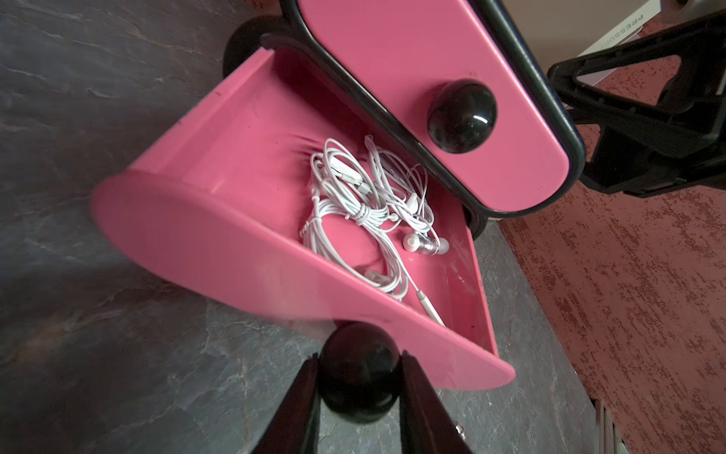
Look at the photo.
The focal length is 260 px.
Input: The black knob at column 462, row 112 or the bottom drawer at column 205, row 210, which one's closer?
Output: the bottom drawer
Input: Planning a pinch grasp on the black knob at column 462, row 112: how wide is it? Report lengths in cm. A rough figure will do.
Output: around 3 cm
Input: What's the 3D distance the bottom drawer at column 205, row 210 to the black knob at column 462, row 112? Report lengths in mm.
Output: around 107 mm
